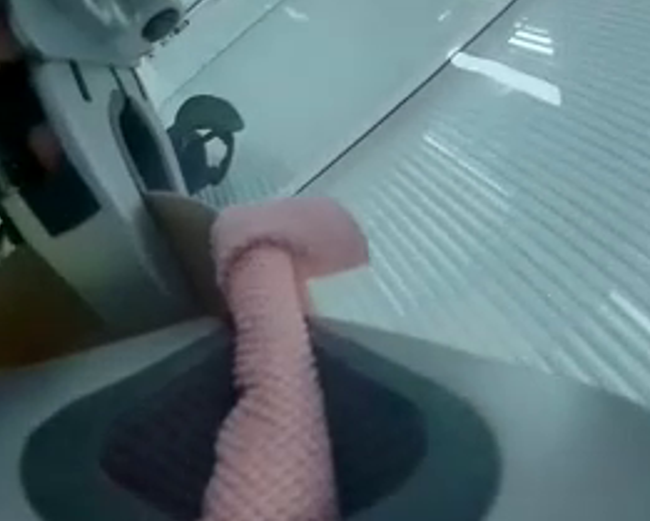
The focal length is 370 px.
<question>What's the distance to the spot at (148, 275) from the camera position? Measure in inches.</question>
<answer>Approximately 4.6 inches</answer>
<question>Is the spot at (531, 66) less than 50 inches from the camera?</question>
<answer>Yep</answer>
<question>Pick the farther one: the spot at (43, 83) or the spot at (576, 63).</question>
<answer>The spot at (576, 63)</answer>
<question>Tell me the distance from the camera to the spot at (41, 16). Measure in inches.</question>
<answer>Approximately 3.0 inches</answer>
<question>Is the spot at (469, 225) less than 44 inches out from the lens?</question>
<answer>Yep</answer>
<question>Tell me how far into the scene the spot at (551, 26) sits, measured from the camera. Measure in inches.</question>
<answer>Approximately 21.4 inches</answer>
